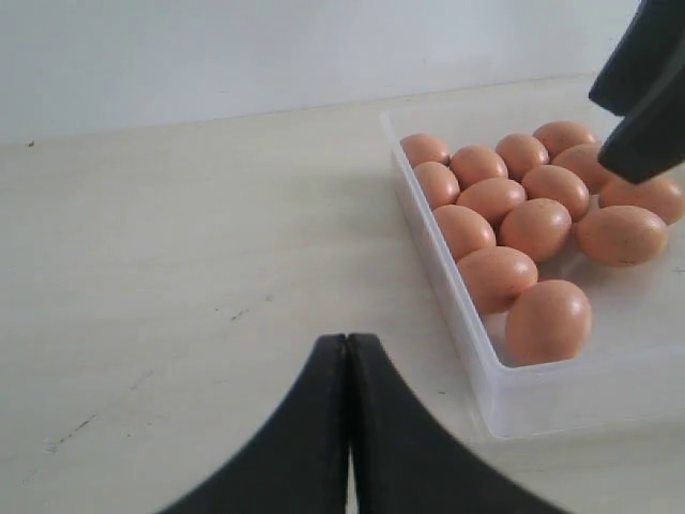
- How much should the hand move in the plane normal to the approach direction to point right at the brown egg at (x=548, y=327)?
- right by 11.2 cm and down by 7.7 cm
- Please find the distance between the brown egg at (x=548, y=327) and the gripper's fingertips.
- roughly 20.4 cm
